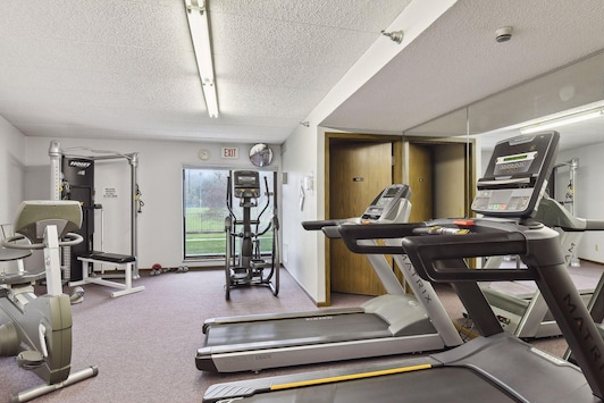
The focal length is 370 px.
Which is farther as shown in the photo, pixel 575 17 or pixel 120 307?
pixel 120 307

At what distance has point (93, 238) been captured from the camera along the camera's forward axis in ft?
19.1

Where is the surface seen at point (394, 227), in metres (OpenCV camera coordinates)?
(0.55, 0.16, 2.16)

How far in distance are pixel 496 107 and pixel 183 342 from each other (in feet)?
11.0

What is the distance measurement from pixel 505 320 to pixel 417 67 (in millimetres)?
2299

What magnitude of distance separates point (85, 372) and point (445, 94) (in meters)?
3.41

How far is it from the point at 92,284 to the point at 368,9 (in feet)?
17.3

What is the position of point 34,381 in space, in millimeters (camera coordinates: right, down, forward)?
(-1806, 1222, 2495)

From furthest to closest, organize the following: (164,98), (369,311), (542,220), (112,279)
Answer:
(112,279) > (164,98) > (369,311) > (542,220)

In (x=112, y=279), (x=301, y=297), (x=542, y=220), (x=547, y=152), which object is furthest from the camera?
(x=112, y=279)

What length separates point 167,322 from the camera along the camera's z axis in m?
3.68

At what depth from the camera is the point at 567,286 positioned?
1.39 metres

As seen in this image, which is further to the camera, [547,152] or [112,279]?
[112,279]

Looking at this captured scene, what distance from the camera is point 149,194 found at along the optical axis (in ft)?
20.8

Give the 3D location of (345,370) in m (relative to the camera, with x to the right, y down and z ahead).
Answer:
(0.26, 0.99, 2.11)

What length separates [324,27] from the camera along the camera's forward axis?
7.64ft

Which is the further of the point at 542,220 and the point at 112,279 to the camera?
the point at 112,279

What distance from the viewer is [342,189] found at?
4918mm

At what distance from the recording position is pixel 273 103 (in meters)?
4.05

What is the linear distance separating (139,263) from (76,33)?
452cm

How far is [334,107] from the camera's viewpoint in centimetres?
350

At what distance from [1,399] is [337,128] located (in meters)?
3.67

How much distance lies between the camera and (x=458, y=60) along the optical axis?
7.60 ft
